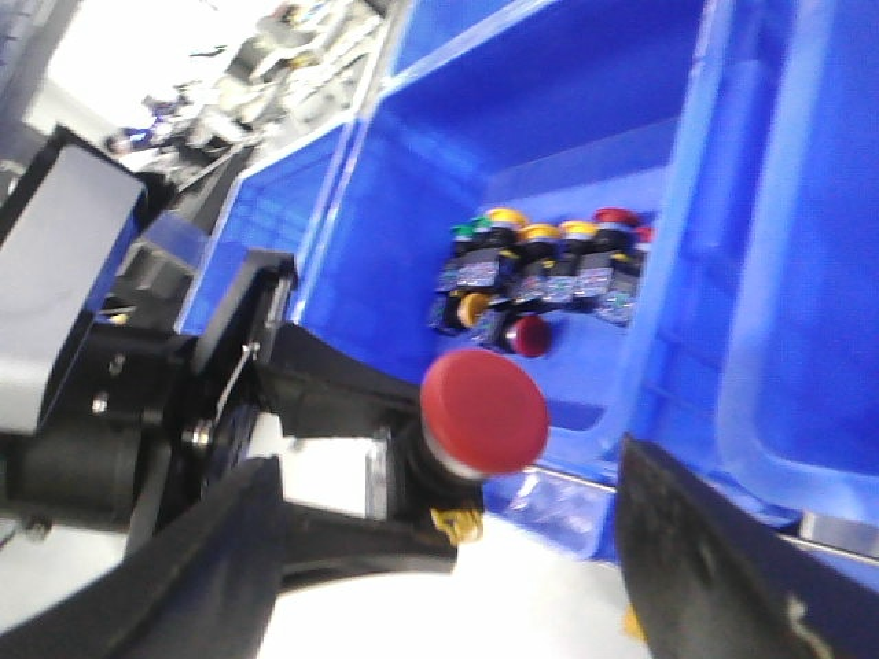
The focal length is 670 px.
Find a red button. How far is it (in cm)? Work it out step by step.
Location: (484, 408)
Edge pixels: (424, 381), (545, 442)
Size in pixels = √((545 − 424)² + (442 − 381)²) = 136 px
Real size ≈ 3.5 cm
Depth = focal length × real size / size in pixels = 670 × 3.5 / 136 = 17.2 cm
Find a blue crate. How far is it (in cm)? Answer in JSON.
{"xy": [798, 422], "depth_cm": 25.2}
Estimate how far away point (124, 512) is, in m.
0.192
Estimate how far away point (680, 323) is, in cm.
31.8
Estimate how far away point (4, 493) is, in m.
0.190
